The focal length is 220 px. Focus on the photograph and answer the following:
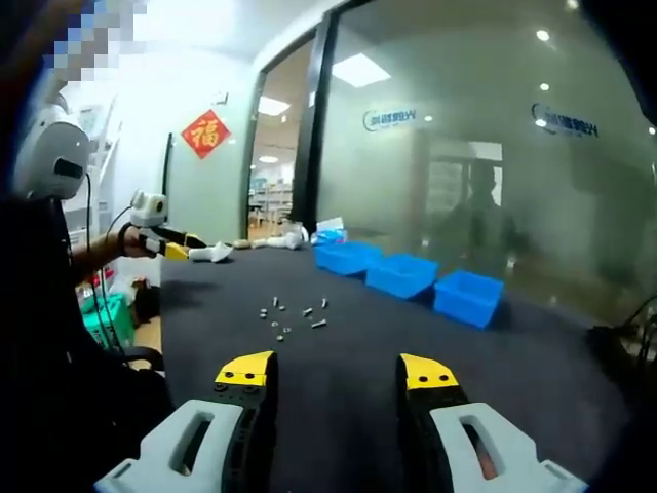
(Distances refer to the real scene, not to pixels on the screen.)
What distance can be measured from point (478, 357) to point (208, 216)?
188.6cm

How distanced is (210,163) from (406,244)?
1627mm

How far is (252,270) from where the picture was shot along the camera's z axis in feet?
1.684

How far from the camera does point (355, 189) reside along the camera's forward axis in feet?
2.811

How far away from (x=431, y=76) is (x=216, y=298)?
91.1 cm

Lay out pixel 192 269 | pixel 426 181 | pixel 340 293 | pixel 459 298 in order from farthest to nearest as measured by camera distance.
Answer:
pixel 426 181 > pixel 192 269 > pixel 340 293 > pixel 459 298

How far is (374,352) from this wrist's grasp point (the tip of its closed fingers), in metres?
0.144

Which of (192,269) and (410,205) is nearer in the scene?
(192,269)

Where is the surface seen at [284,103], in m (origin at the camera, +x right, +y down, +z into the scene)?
(-0.431, -1.186, 1.383)

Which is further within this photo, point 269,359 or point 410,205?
point 410,205

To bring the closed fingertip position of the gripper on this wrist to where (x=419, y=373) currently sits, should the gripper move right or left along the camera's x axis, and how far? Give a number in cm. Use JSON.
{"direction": "right", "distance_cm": 2.4}

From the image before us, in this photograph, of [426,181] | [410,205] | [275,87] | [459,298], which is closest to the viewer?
[459,298]

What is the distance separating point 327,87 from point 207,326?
1.167 metres

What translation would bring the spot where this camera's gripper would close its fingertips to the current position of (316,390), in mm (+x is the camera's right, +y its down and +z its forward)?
(-34, 81, 56)

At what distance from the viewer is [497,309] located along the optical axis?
36.3 cm

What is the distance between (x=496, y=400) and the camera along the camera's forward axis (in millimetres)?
147

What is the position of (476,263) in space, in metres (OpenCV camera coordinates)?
(0.404, 0.030, 0.549)

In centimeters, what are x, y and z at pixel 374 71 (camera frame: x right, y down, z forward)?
(14.9, -78.4, 68.5)

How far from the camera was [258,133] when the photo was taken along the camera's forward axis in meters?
1.598

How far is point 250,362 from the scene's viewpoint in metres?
0.085

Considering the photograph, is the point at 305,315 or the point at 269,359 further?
the point at 305,315

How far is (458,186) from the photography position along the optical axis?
0.560 m

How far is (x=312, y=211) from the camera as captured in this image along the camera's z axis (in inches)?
41.89

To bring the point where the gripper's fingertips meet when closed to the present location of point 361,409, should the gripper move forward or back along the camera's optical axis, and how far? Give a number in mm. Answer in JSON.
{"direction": "forward", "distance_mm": 35}

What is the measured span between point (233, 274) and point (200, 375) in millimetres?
325

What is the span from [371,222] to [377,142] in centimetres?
31.6

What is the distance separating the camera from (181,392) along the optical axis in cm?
13.8
